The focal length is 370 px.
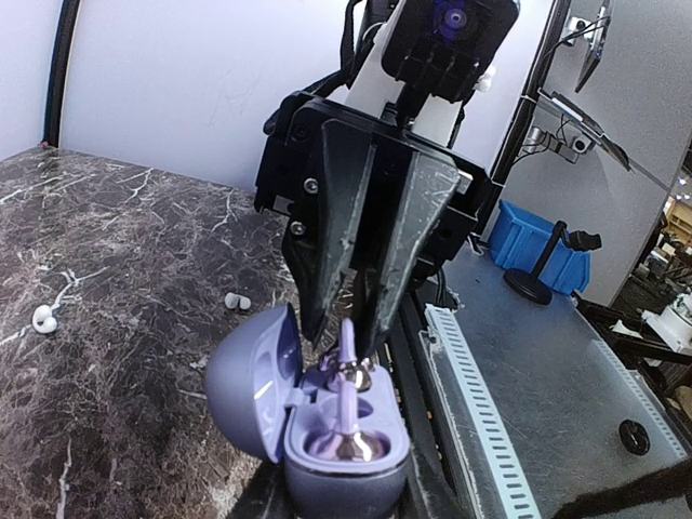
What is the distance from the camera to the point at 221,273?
42.5cm

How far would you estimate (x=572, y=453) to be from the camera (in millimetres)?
305

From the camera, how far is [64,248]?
1.171 ft

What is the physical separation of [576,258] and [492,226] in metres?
0.215

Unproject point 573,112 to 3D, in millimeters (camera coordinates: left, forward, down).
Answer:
(-468, 592, -293)

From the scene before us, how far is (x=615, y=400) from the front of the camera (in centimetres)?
41.2

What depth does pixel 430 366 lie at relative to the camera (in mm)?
385

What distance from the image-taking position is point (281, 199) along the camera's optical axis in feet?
0.577

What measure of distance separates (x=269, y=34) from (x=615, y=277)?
1.390 metres

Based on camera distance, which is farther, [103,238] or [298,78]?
[298,78]

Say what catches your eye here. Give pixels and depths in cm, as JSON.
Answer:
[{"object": "loose white bud", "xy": [43, 316], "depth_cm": 25.3}]

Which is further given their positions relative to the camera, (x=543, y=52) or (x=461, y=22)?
(x=543, y=52)

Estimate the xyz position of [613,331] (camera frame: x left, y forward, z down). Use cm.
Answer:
(-55.2, 59.1, 14.0)

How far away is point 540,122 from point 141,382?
0.950m

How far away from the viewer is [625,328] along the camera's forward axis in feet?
2.036

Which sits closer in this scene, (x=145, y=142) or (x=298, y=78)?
(x=298, y=78)

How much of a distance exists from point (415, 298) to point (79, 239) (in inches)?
17.95

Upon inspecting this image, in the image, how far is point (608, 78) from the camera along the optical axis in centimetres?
75.0
